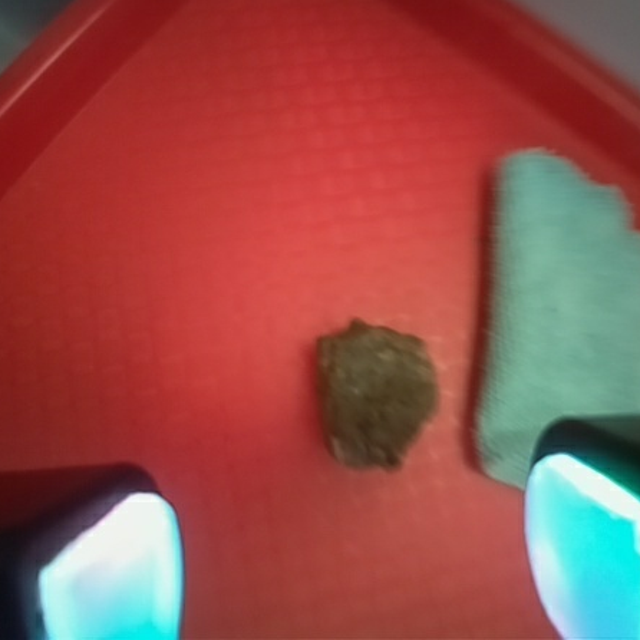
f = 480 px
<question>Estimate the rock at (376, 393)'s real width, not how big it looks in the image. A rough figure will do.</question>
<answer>~3 centimeters.</answer>
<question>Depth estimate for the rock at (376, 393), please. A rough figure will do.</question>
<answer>~12 centimeters.</answer>
